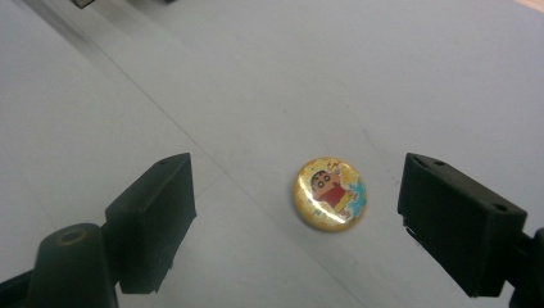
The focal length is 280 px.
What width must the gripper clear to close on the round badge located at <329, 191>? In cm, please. 4.3
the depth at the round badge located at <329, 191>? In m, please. 0.164
